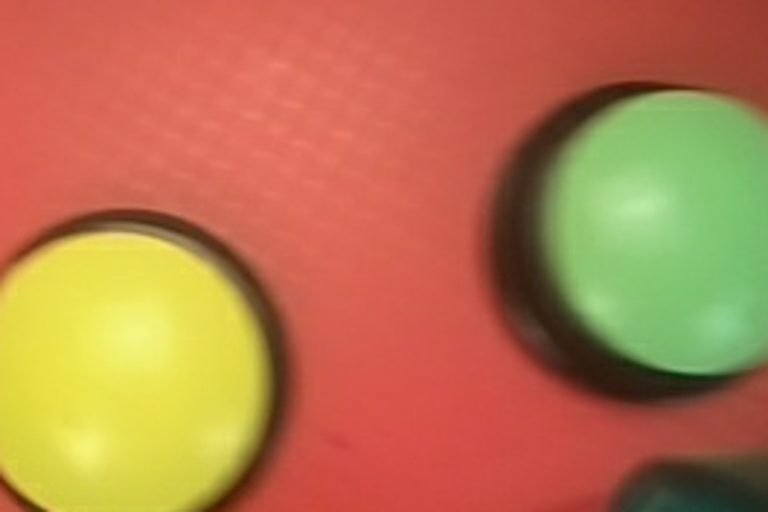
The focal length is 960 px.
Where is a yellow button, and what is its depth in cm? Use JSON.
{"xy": [117, 373], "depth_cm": 23.0}
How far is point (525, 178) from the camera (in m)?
0.25
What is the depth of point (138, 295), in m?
0.23
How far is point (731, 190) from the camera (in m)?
0.23
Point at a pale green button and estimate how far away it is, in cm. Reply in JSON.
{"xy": [682, 213], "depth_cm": 23.5}
